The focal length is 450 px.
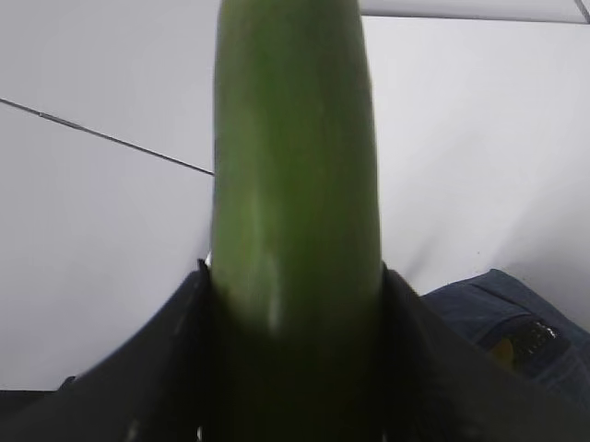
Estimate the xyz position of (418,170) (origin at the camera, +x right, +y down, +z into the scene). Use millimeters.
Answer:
(129, -36, 483)

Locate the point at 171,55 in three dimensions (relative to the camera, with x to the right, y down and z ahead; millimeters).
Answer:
(-184, -217, 664)

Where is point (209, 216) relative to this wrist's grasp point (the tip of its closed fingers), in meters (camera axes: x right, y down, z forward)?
(-0.154, -0.003, 0.682)

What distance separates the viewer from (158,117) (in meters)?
0.687

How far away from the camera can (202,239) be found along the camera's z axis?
81.5 cm

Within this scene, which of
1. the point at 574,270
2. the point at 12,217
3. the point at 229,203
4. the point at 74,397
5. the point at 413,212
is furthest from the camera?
the point at 12,217

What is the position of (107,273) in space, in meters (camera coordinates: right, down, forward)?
(-0.314, 0.116, 0.754)

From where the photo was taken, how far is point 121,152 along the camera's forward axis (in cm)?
68.3

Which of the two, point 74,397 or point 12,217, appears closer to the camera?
point 74,397

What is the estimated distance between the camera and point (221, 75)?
99mm

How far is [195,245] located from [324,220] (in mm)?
750

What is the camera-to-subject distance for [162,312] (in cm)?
9.3

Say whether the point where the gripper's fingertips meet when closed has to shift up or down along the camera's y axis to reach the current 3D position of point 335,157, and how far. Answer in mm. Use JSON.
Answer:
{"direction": "up", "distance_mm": 35}

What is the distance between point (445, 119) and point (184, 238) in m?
0.499

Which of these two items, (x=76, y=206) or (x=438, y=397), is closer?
(x=438, y=397)

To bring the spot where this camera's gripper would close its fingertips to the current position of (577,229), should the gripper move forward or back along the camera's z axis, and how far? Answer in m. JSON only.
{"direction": "forward", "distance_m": 0.229}

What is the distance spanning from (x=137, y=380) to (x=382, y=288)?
0.055 meters

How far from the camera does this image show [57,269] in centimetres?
71.9

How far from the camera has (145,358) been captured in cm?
7.7

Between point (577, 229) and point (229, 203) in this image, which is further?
point (577, 229)

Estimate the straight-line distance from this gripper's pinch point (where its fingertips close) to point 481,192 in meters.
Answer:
0.347

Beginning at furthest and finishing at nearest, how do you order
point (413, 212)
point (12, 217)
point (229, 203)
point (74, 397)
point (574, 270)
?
point (12, 217) → point (413, 212) → point (574, 270) → point (229, 203) → point (74, 397)

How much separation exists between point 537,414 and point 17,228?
0.759 metres

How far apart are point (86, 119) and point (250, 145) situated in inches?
24.80

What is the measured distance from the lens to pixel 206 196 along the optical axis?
2.569ft

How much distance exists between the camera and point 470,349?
0.265 feet

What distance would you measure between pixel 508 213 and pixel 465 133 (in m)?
0.097
